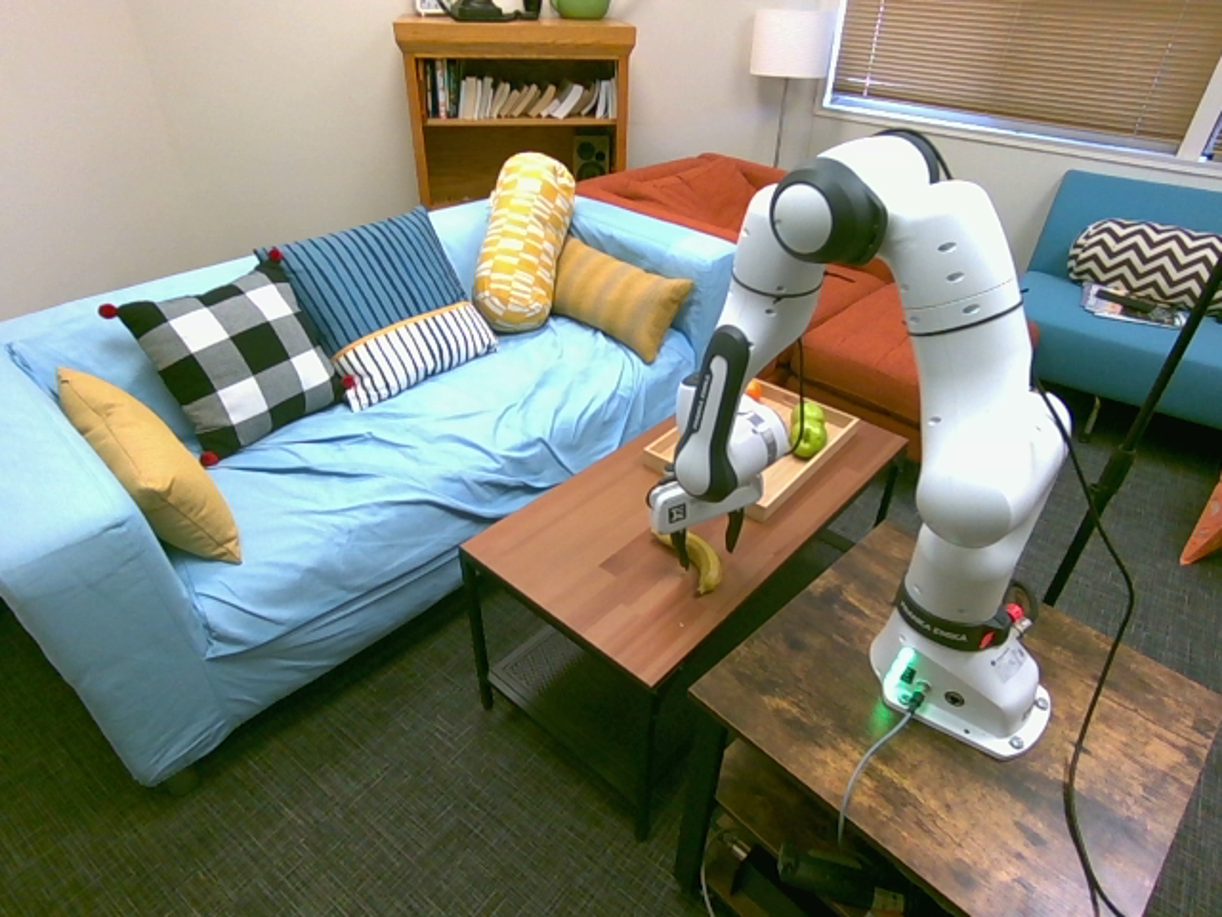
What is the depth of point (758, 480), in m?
1.238
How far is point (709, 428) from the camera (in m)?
1.000
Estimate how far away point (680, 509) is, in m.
1.208
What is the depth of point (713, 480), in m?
1.020
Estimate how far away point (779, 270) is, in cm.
89.0
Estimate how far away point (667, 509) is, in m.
1.193
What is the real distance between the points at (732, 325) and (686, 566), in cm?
48.2
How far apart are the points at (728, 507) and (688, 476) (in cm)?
22.5
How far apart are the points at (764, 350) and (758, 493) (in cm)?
37.7
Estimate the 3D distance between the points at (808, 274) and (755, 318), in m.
0.080
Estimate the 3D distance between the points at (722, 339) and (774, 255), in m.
0.120
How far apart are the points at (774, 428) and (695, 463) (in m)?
0.134
